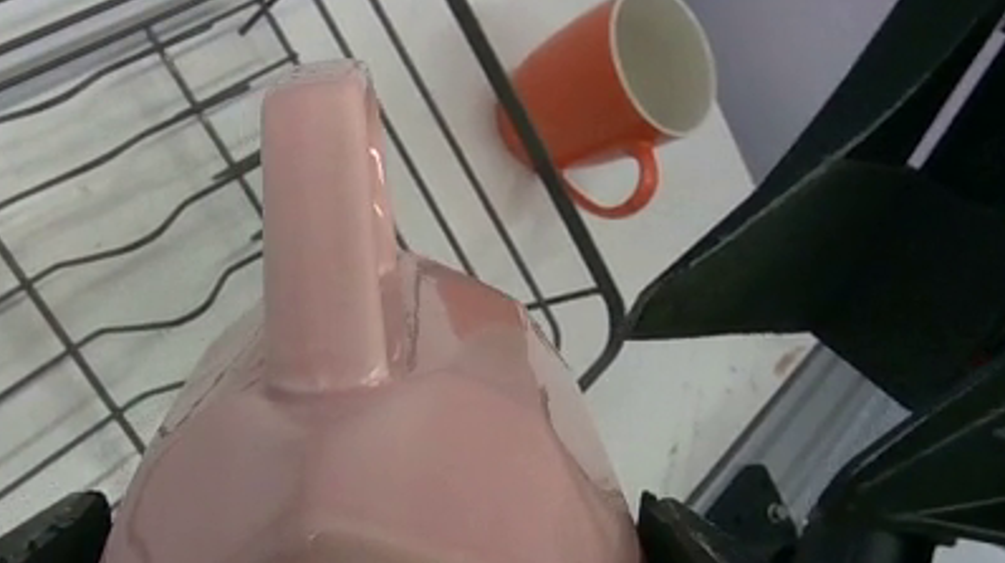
- Say the handle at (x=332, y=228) is blown rightward. Does it drift toward the edge or the middle of the image?
- the middle
- Suppose a depth-based mist overlay is applied to the picture. Which of the handle or the orange cup would be hidden less by the mist?
- the handle
- To carry the handle over to the orange cup, should the arm head toward the right side of the frame?
- yes
- Plotting raw top-origin pixel (x, y) centers on a standard y-up chart, which point sits nearer the chart's top, the orange cup or the handle?
- the handle
- In a re-render with exponential distance fog, which would show stronger contrast, the orange cup or the handle?
- the handle
